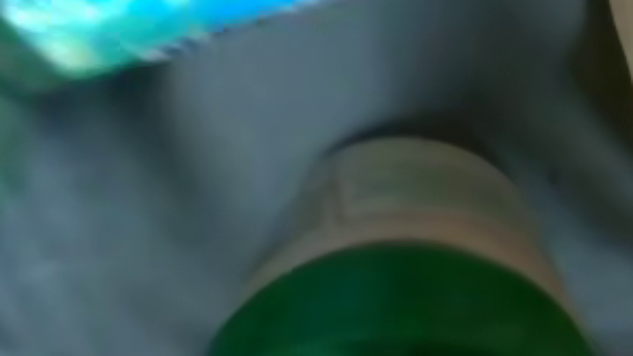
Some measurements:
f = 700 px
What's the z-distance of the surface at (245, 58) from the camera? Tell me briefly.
Approximately 15.9 cm.

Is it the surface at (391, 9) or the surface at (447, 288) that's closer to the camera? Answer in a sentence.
The nearer one is the surface at (447, 288).

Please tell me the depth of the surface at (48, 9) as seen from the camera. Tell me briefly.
About 13.2 cm.

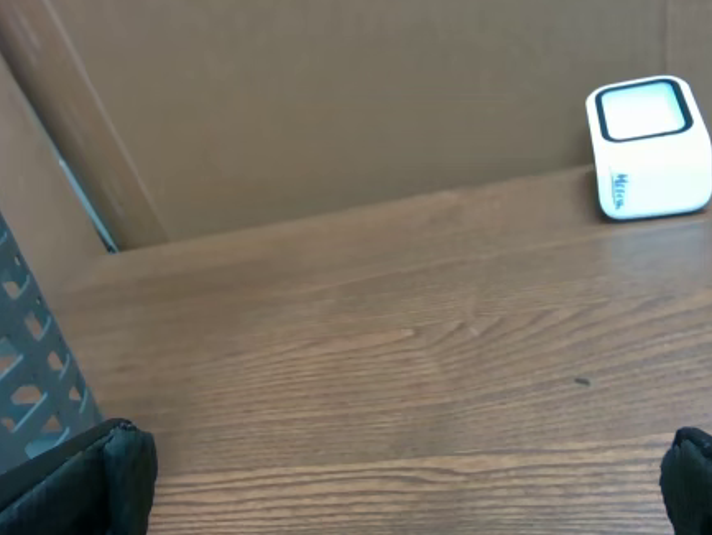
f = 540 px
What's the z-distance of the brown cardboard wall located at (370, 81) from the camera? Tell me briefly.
Approximately 59.1 cm.

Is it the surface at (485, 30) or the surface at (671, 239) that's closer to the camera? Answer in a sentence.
The nearer one is the surface at (671, 239).

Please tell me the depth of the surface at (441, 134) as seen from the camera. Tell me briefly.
About 60.3 cm.

